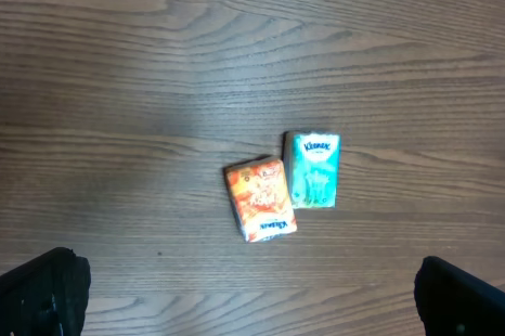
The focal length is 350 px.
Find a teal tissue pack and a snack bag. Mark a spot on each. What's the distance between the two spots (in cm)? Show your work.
Teal tissue pack: pixel (311, 149), depth ≈ 33.5 cm
Snack bag: pixel (256, 182), depth ≈ 32.5 cm
Gap across the image ≈ 6.1 cm
Depth gap = 33.5 - 32.5 = 1.0 cm
Distance = √(gap across the image² + depth gap²) = √(6.1² + 1.0²) = 6.2 cm
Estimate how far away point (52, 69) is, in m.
0.297
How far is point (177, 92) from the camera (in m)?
0.325
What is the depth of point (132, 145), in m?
0.322
